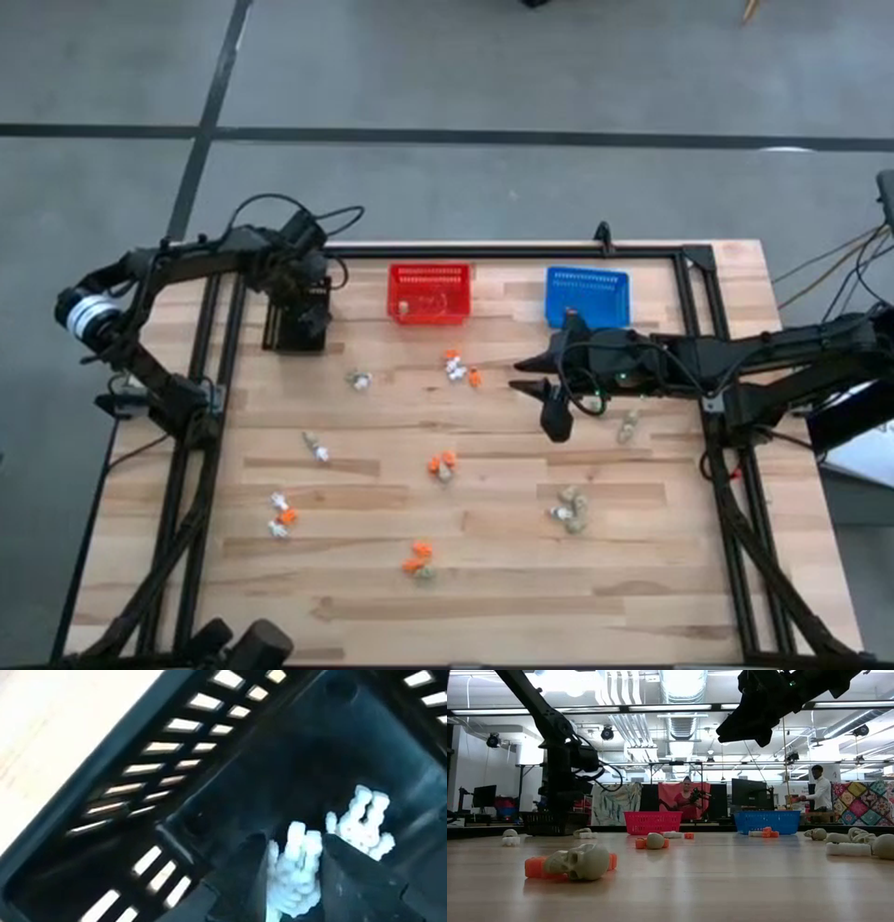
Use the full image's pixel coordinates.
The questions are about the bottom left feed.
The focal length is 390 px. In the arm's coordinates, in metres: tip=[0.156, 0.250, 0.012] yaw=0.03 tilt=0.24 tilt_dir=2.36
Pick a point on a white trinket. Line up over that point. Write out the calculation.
White trinket: pixel (293, 872)
Spot straight below the gripper: (293, 850)
Gap right in the picture: about 0.001 m
Gap up in the picture: about -0.006 m
Picture right, in the arm's axes = (cos(yaw), sin(yaw)) = (cos(0.03), sin(0.03)) = (1.000, 0.030)
Picture up, in the arm's axes = (-sin(yaw), cos(yaw)) = (-0.030, 1.000)
Move = gap right * picture right + gap up * picture up = 0.001 * (1.000, 0.030) + (-0.006) * (-0.030, 1.000) = (0.001, -0.006) m
Goal = tip + move = (0.156, 0.250) + (0.001, -0.006) = (0.157, 0.244) m
Distance to move = sqrt(0.001^2 + (-0.006)^2) = 0.006 m
Lined up before moving (within 0.02 m)? 0.006 < 0.02, so yes
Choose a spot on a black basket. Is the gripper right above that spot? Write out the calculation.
Black basket: pixel (230, 744)
Spot straight below the gripper: (293, 850)
Gap right in the picture: about -0.019 m
Gap up in the picture: about 0.030 m
Picture right, in the arm's axes = (cos(yaw), sin(yaw)) = (cos(0.03), sin(0.03)) = (1.000, 0.030)
Picture up, in the arm's axes = (-sin(yaw), cos(yaw)) = (-0.030, 1.000)
Move = gap right * picture right + gap up * picture up = -0.019 * (1.000, 0.030) + 0.030 * (-0.030, 1.000) = (-0.020, 0.029) m
Goal = tip + move = (0.156, 0.250) + (-0.020, 0.029) = (0.136, 0.279) m
Distance to move = sqrt((-0.020)^2 + 0.029^2) = 0.035 m
Lined up (within 0.02 m)? 0.035 >= 0.02, so no
